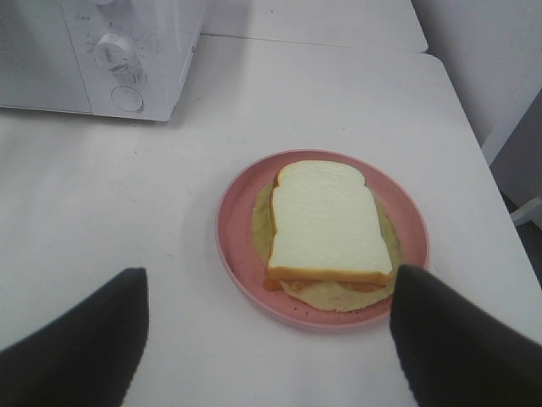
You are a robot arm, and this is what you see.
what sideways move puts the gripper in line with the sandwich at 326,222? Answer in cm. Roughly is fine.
6 to the right
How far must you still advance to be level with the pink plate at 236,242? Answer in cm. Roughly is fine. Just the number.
28
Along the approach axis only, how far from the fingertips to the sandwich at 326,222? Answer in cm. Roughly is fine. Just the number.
25
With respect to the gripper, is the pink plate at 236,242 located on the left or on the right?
left
